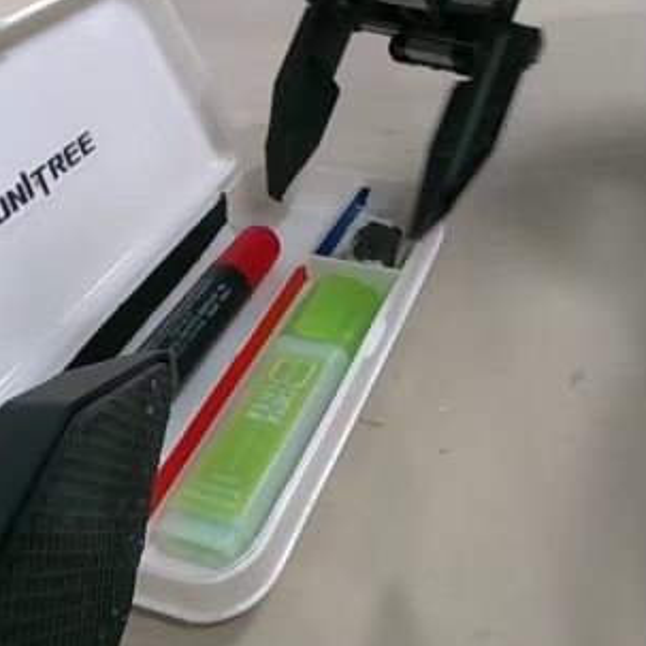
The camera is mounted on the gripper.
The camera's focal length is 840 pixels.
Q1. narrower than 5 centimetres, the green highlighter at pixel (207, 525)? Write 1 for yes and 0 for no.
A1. 1

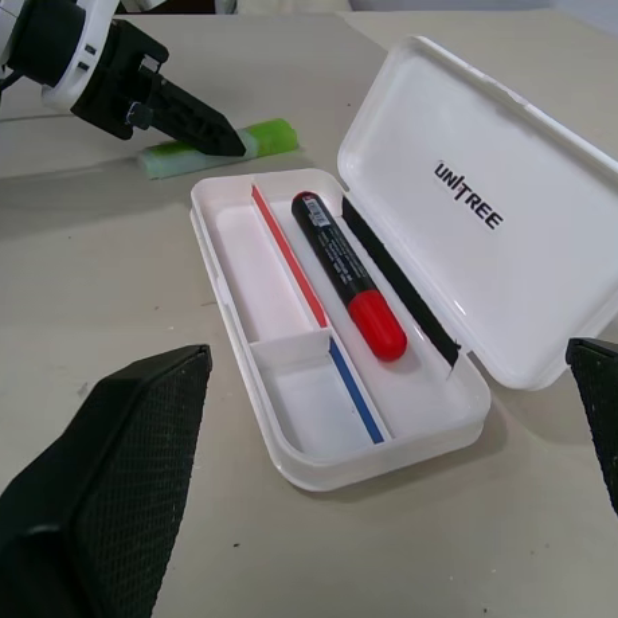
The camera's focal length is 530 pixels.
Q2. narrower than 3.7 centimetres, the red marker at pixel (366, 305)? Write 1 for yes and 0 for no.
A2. 1

